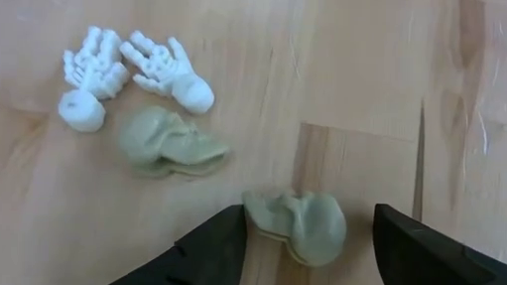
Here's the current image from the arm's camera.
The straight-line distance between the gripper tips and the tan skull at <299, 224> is 1.4 centimetres.
